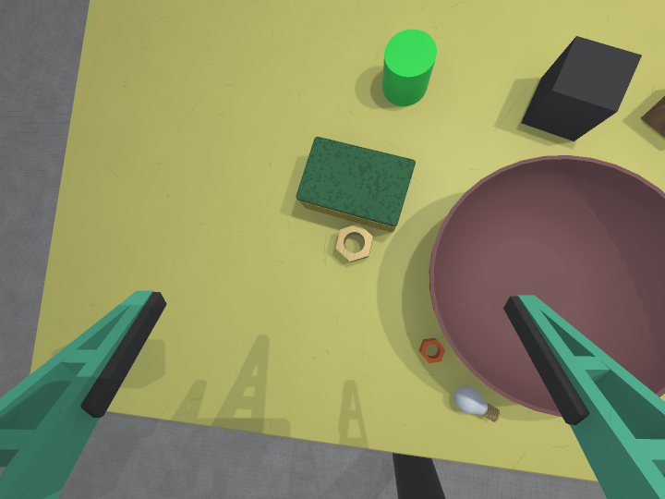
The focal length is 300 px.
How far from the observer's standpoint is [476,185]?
22.9cm

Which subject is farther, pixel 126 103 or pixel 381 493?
pixel 381 493

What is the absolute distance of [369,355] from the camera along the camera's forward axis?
0.939ft

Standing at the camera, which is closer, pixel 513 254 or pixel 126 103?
pixel 513 254

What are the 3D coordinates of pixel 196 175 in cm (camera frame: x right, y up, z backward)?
(-15.0, 8.2, -32.9)

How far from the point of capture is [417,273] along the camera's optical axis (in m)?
0.29

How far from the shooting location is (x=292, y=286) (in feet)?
0.99

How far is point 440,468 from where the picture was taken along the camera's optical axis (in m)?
0.82

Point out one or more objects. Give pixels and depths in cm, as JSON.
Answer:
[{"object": "bulb", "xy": [475, 403], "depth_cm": 25.0}, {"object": "block", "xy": [581, 89], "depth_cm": 23.8}, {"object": "cylinder", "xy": [408, 66], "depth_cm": 26.4}, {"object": "bowl", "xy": [559, 257], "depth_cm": 27.0}, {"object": "sponge", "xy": [356, 183], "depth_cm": 26.7}, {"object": "nut", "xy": [351, 232], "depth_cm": 28.4}]

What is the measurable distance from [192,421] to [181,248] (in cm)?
17.8

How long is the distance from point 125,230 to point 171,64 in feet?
0.66

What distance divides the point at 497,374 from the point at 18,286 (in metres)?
1.49

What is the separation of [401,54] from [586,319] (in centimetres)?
28.3

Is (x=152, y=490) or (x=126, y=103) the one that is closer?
(x=126, y=103)

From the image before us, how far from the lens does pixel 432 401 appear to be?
0.902ft

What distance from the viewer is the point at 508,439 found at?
0.26 metres

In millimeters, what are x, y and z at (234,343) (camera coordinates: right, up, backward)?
(-100, -96, -304)

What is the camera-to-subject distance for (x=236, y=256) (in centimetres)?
31.4
